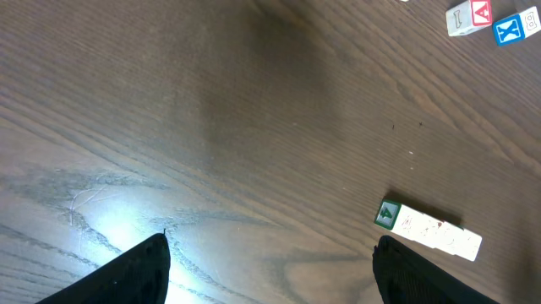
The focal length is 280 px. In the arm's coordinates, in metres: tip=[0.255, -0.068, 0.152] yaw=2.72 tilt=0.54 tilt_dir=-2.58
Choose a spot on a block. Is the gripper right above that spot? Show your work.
Block: pixel (468, 16)
Spot straight below the gripper: (215, 187)
Offset right in the picture ≈ 0.268 m
Offset up in the picture ≈ 0.183 m
Picture right, in the arm's axes = (cos(yaw), sin(yaw)) = (cos(2.72), sin(2.72)) = (-0.912, 0.409)
Picture up, in the arm's axes = (-sin(yaw), cos(yaw)) = (-0.409, -0.912)
Move = offset right × picture right + offset up × picture up = 0.268 × (-0.912, 0.409) + 0.183 × (-0.409, -0.912) = (-0.319, -0.057) m
Target = tip + move = (0.255, -0.068) + (-0.319, -0.057) = (-0.064, -0.125) m
Distance to move = √((-0.319)² + (-0.057)²) = 0.324 m
Lined up (within 0.02 m)? 0.324 ≥ 0.02, so no
